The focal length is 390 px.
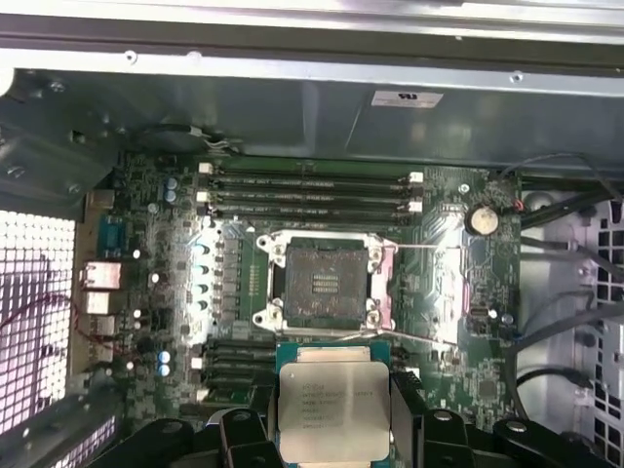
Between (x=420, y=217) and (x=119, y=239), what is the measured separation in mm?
223

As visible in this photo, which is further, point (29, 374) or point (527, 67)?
point (29, 374)

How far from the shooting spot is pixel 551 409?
29.5 centimetres

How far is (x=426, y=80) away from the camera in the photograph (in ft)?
0.451

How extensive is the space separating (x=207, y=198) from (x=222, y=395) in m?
0.142

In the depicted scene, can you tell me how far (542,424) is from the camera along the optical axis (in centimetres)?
29.5

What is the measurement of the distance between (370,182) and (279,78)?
0.516 ft

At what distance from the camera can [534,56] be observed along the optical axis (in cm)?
13.7

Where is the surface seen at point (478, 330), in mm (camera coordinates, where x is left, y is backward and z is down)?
(-123, -283, 67)

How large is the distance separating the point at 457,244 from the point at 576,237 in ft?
0.339

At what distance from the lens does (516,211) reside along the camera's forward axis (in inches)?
10.78

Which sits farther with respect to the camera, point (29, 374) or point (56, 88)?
point (29, 374)

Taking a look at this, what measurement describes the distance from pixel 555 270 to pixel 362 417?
236mm

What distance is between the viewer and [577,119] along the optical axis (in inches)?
6.72

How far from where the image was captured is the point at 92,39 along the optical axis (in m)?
0.136

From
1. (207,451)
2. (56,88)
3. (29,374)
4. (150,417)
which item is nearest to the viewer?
(207,451)

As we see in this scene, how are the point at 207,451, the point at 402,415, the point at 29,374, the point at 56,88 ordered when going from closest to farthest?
the point at 207,451, the point at 402,415, the point at 56,88, the point at 29,374

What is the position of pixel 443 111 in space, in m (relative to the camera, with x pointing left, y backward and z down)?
(-0.064, -0.186, -0.062)

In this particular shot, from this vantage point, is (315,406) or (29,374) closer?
(315,406)

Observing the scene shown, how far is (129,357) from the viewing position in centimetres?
27.9

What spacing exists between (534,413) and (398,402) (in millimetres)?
232

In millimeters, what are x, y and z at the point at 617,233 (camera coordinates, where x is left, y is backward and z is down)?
(-220, -274, -4)

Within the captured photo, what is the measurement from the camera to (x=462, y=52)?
0.448 feet
